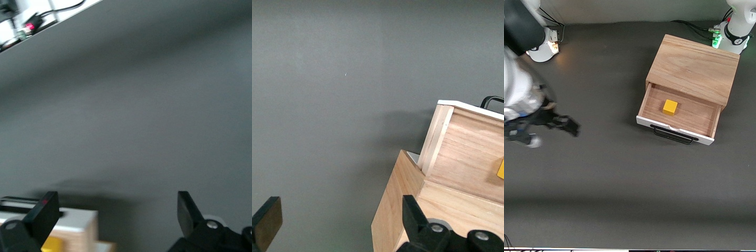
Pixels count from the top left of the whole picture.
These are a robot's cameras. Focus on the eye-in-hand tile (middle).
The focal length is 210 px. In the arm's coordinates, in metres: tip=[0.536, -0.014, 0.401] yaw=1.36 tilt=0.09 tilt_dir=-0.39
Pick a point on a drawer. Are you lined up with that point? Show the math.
Drawer: pixel (466, 155)
Spot straight below the gripper: (354, 127)
Offset right in the picture ≈ 0.248 m
Offset up in the picture ≈ -0.048 m
Picture right, in the arm's axes = (cos(yaw), sin(yaw)) = (cos(1.36), sin(1.36)) = (0.209, 0.978)
Picture up, in the arm's axes = (-sin(yaw), cos(yaw)) = (-0.978, 0.209)
Move = offset right × picture right + offset up × picture up = 0.248 × (0.209, 0.978) + (-0.048) × (-0.978, 0.209) = (0.099, 0.233) m
New position = tip + move = (0.536, -0.014) + (0.099, 0.233) = (0.635, 0.219) m
Length of the move = √(0.099² + 0.233²) = 0.253 m
Lined up (within 0.02 m)? 0.253 ≥ 0.02, so no
